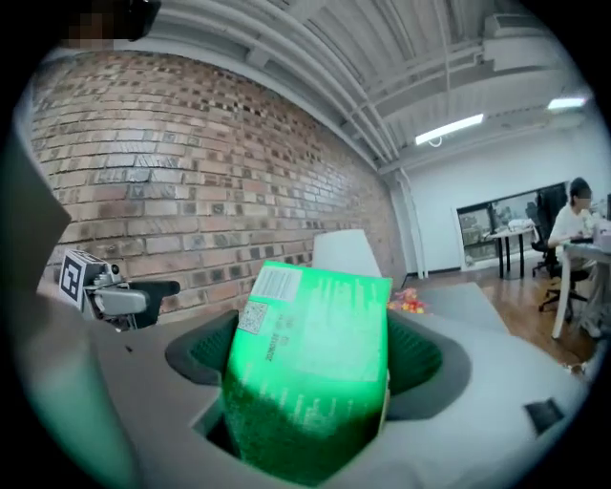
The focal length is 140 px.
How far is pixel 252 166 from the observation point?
25.09 inches

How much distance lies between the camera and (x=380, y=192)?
2472mm

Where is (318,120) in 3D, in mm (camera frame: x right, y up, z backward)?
(126, 1298, -1279)

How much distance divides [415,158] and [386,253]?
2099 mm

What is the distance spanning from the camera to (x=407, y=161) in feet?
7.691

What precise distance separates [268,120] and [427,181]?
11.531 feet

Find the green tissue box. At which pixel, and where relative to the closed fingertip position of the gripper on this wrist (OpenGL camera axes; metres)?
(315, 334), offset (0.012, 0.005, 0.039)

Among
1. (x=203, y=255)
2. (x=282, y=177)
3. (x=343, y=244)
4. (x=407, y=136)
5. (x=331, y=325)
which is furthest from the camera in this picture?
(x=407, y=136)

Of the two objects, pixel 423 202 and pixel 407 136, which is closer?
pixel 407 136

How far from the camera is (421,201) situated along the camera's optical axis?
2.707m

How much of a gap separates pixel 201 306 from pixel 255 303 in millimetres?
490

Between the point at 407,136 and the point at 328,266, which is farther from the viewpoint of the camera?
the point at 407,136

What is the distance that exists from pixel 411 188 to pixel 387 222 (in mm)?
1435

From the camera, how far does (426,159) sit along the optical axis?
7.148 feet

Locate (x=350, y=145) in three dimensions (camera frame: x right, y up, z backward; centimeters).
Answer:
(63.7, 138.6, -180.8)

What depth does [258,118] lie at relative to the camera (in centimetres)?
70.4

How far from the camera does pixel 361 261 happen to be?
0.333 meters

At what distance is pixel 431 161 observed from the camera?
238.9 cm
